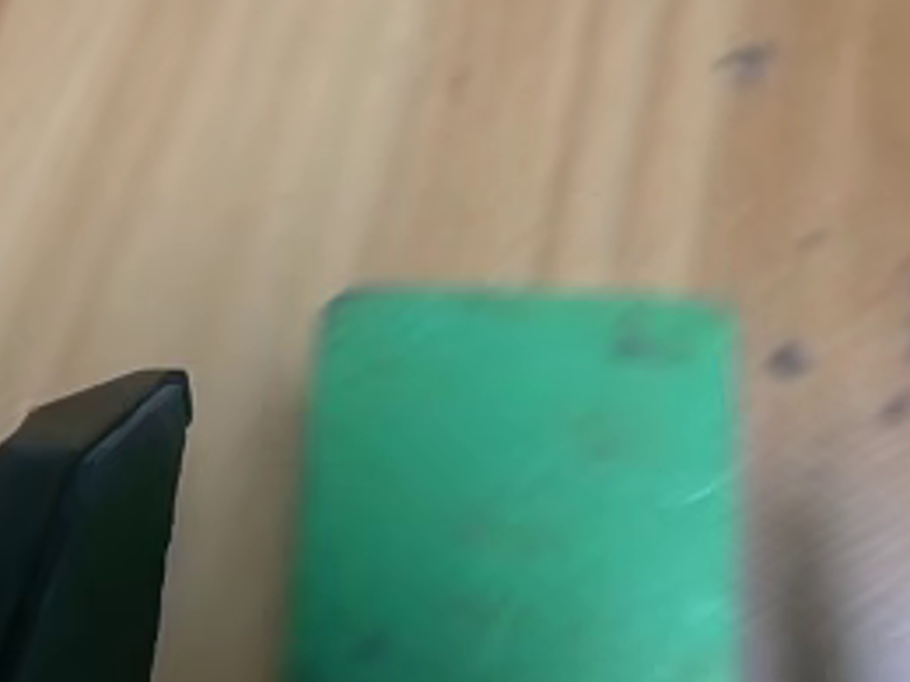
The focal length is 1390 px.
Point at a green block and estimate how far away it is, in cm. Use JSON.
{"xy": [519, 501], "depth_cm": 12.2}
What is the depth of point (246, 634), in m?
0.16
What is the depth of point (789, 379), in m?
0.17
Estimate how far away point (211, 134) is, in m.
0.18
